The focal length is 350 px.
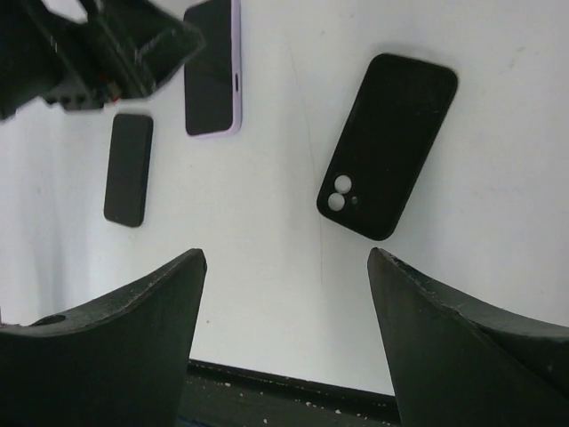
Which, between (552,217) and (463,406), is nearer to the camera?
(463,406)

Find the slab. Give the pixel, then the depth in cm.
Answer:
[129,170], 45.7 cm

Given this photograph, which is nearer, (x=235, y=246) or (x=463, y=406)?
(x=463, y=406)

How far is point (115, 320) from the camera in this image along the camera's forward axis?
0.244 ft

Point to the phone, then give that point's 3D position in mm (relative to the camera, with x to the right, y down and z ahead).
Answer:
(212,68), at (-80, -155, 383)

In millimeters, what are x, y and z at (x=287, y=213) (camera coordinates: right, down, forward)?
(3, 4, 357)

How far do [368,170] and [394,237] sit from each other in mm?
64

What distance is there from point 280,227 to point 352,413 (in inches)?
7.65

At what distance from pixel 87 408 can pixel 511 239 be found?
28.9 centimetres

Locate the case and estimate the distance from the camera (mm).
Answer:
(388,147), 298 mm

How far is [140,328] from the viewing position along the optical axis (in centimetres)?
8.5

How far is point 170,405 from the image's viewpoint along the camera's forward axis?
0.11 m

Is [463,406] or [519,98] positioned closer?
[463,406]

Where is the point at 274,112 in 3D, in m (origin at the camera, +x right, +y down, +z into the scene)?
(-0.011, -0.100, 0.359)

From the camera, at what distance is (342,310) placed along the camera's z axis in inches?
13.05

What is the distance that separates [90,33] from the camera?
205 mm

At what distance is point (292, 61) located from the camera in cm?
34.7

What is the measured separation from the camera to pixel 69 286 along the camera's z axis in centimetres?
54.4

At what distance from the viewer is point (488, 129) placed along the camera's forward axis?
26.7 centimetres

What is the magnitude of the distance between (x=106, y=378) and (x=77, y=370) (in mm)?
11
